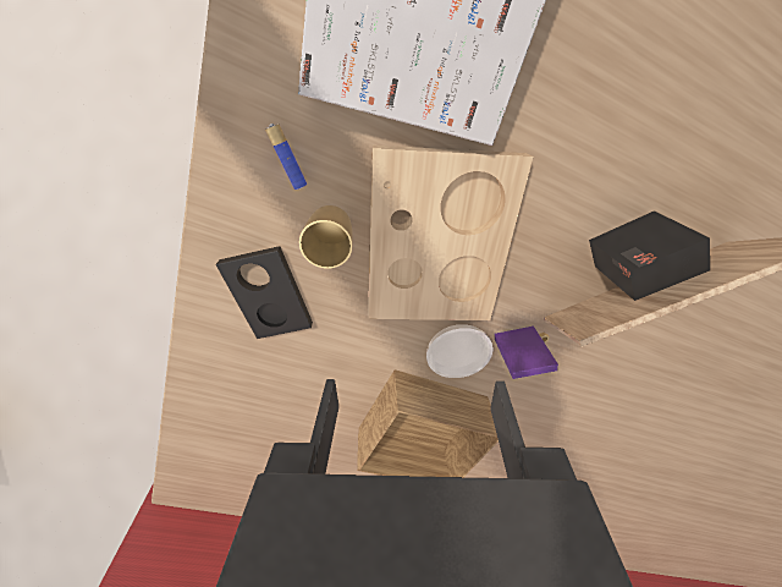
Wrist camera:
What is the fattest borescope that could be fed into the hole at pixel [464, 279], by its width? 4.6 cm.
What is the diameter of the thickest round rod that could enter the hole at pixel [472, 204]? 5.0 cm.
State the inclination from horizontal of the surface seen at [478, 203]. 0°.
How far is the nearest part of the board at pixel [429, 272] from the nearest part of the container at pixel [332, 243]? 1.4 cm.
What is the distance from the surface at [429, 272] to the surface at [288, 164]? 13.8 cm.
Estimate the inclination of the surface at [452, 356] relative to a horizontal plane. 0°.
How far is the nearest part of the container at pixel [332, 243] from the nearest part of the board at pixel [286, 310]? 2.9 cm.
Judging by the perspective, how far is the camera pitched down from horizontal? 57°.
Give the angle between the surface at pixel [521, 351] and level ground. 90°.
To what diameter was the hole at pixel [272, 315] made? 2.7 cm.
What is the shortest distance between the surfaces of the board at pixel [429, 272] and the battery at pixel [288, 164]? 4.8 cm.
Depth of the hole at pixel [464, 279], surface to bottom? 0.6 cm.
